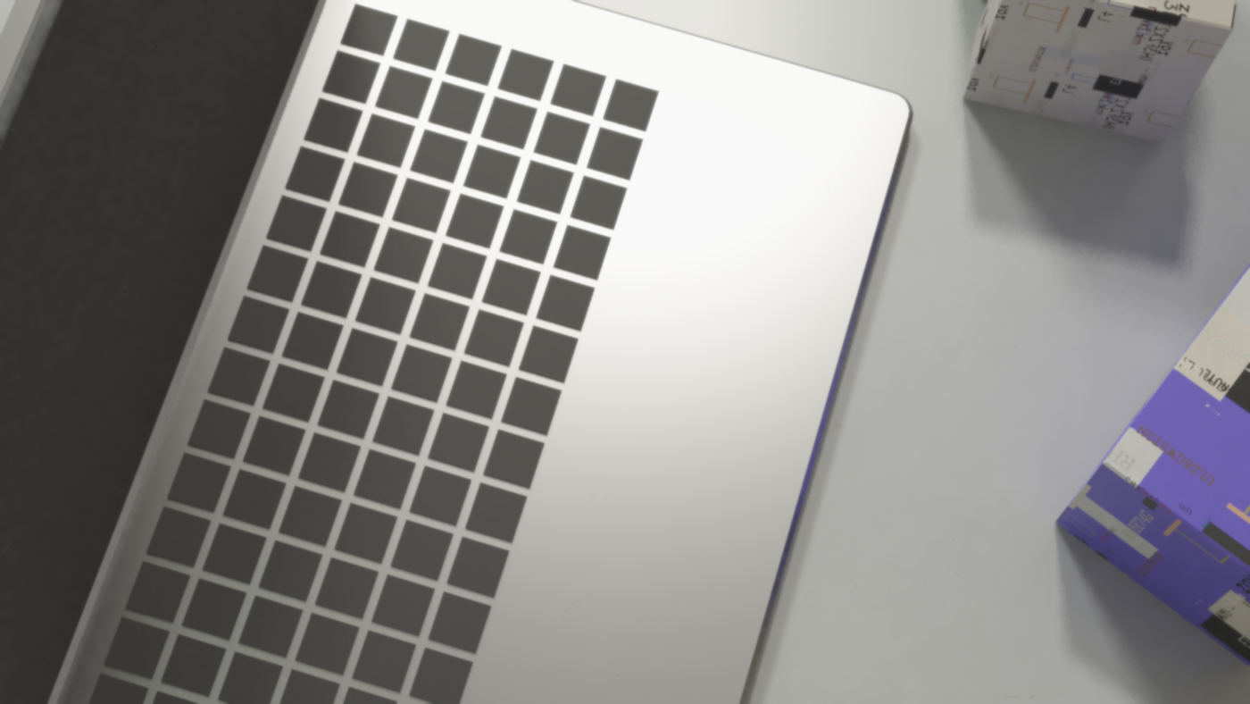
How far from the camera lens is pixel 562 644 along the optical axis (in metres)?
0.752

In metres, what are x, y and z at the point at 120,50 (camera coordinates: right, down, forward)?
(-0.142, -0.085, 0.662)

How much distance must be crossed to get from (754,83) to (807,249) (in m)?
0.064

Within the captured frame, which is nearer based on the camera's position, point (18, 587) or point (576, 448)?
point (18, 587)

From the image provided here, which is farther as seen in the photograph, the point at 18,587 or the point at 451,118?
the point at 451,118

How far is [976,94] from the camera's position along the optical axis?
32.54 inches

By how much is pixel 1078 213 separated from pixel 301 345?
0.271m

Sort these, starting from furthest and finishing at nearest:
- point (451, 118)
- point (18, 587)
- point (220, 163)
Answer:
1. point (451, 118)
2. point (220, 163)
3. point (18, 587)

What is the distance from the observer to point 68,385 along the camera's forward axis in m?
0.686

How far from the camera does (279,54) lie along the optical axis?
2.590ft

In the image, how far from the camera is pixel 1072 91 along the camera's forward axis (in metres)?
0.808

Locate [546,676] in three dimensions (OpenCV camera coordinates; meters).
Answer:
(-0.025, 0.103, 0.749)

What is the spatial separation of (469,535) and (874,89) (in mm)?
211

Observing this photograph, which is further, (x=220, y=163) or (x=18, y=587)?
(x=220, y=163)

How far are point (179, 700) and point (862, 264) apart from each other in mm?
266

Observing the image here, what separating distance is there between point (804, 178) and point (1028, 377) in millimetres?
102

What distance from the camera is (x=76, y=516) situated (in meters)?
0.717

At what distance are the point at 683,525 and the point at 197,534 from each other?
6.17 inches

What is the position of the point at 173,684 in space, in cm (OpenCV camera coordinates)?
(-14.2, 10.5, 74.3)

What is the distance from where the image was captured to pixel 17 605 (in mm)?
690

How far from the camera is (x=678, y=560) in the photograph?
30.02 inches

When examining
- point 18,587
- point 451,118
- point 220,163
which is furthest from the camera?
point 451,118

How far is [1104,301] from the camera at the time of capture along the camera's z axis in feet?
2.656
